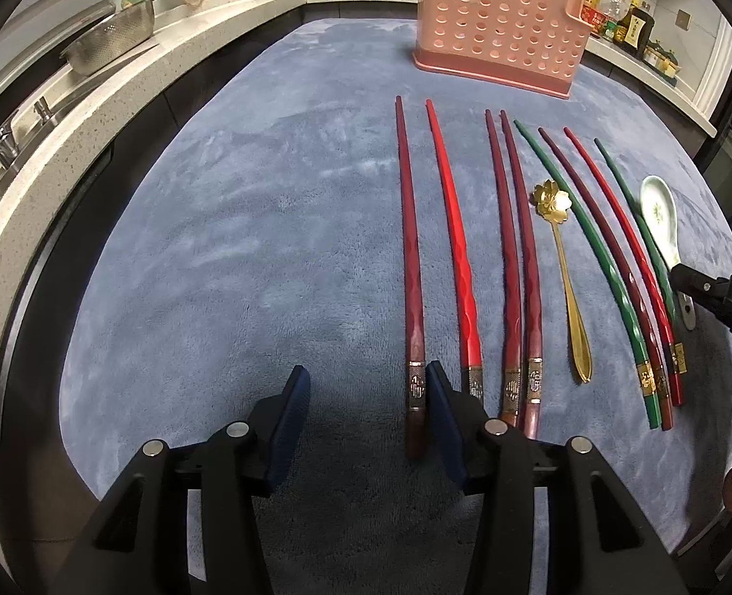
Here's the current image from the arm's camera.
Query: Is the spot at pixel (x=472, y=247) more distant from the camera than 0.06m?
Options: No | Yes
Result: Yes
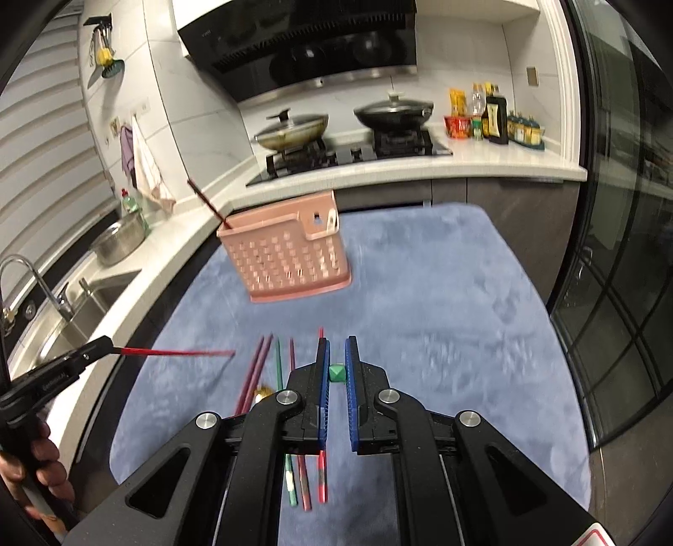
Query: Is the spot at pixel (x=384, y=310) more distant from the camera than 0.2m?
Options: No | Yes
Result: Yes
